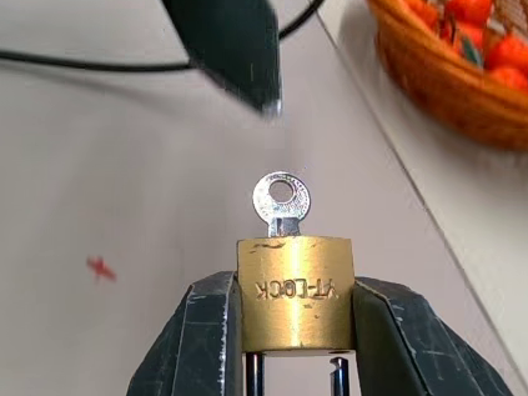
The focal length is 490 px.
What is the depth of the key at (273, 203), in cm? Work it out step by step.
Actual size ≈ 1.3 cm
Opposite edges: (254, 203), (310, 203)
Size in the image = 310 − 254 = 56 px
Depth = focal length × actual size / size in the image = 490 × 1.3 / 56 = 11.4 cm
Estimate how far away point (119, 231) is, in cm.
24.0
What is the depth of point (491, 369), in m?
0.068
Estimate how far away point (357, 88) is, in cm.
38.3
